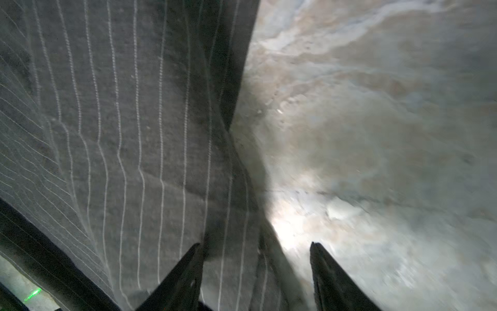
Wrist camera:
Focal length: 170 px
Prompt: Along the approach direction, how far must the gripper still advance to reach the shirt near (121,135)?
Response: 2.4 cm.

